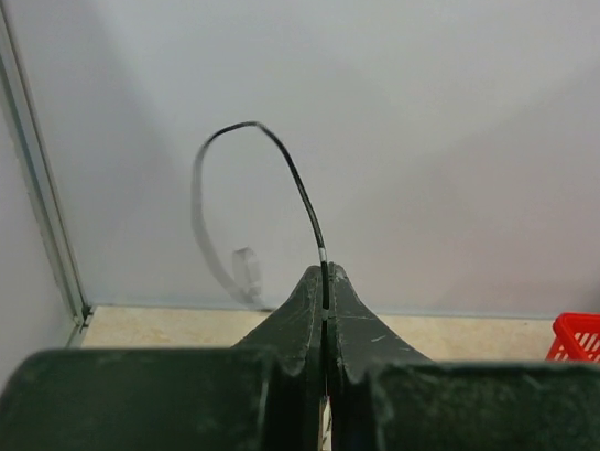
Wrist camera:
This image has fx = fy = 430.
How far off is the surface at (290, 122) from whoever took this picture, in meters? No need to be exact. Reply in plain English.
The camera is separated from the surface at (290, 122) by 0.68 meters.
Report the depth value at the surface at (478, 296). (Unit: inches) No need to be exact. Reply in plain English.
Looking through the camera, the surface at (478, 296) is about 37 inches away.
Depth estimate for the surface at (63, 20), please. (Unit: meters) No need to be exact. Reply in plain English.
The z-distance from the camera to the surface at (63, 20) is 0.57 meters.
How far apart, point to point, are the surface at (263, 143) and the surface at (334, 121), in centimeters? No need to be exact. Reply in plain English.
In the real scene, the surface at (263, 143) and the surface at (334, 121) are separated by 12 centimeters, point to point.
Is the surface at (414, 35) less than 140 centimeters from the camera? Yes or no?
Yes
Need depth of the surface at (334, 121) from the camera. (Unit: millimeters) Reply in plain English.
The estimated depth of the surface at (334, 121) from the camera is 681 millimeters.
